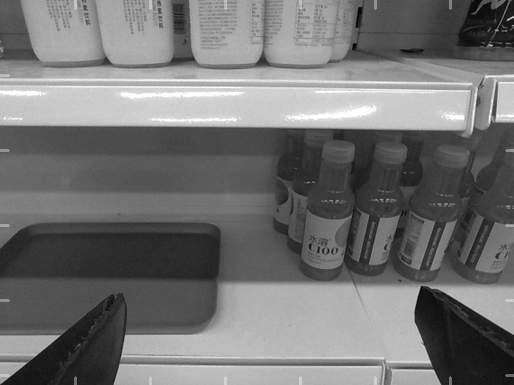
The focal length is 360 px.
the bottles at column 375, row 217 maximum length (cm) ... 19.6
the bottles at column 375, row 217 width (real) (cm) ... 6.3
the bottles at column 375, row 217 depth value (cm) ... 48.1
